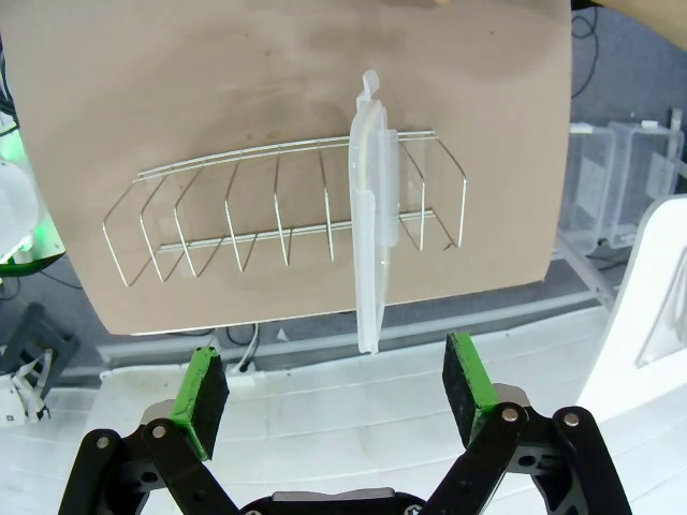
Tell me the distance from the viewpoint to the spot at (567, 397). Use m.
1.317 metres

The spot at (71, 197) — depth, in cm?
35.6 centimetres

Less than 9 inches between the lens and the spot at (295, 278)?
no

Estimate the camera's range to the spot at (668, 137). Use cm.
119.5 centimetres

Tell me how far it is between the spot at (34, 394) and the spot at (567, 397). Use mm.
2200 millimetres

